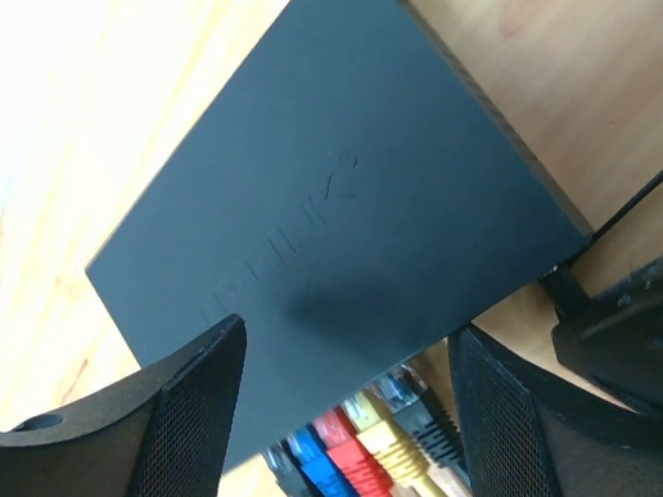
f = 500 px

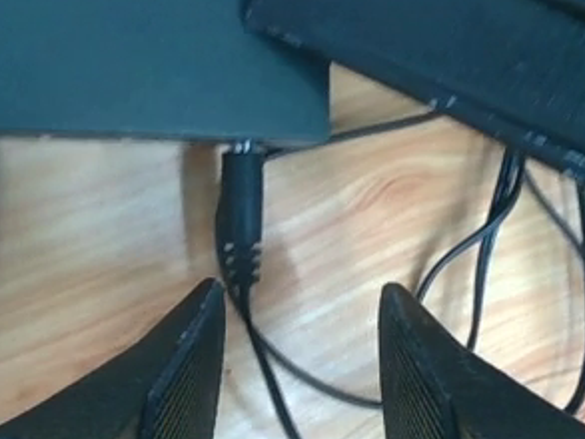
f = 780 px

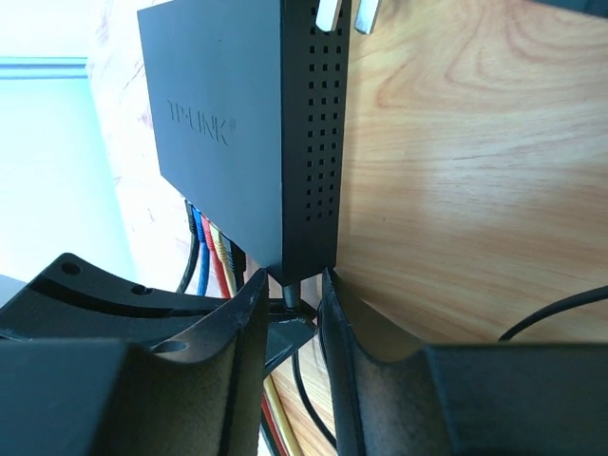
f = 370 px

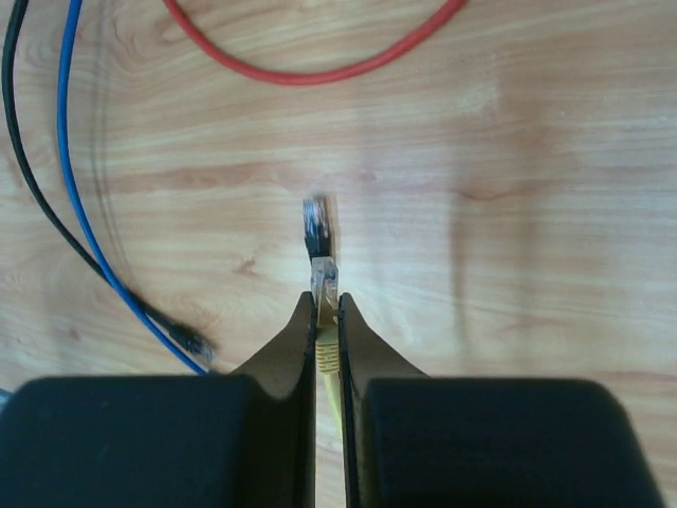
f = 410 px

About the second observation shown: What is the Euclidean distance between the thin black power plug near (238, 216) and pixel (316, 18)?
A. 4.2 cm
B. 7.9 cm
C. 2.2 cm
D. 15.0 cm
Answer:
A
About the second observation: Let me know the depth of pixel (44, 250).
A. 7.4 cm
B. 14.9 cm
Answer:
B
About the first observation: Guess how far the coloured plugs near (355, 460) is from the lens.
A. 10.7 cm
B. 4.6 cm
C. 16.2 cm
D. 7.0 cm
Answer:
C
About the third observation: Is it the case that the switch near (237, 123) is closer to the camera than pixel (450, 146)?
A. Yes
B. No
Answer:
B
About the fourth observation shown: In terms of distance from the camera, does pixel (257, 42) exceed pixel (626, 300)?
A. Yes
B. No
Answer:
A
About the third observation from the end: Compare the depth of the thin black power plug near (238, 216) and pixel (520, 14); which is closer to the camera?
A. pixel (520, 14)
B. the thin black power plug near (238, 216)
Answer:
A
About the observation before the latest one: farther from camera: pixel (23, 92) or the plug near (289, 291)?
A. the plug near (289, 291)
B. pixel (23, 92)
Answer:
B
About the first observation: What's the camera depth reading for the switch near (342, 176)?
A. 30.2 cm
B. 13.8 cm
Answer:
B
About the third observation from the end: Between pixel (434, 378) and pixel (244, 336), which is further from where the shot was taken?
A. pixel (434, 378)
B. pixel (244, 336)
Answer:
B
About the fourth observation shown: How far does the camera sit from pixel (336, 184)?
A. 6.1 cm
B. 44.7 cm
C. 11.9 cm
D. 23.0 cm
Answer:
D
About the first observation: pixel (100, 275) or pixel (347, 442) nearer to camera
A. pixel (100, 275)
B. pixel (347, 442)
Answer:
B
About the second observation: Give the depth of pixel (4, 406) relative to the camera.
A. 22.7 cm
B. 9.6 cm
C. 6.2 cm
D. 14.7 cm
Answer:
D
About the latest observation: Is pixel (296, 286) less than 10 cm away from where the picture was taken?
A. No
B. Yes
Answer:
A
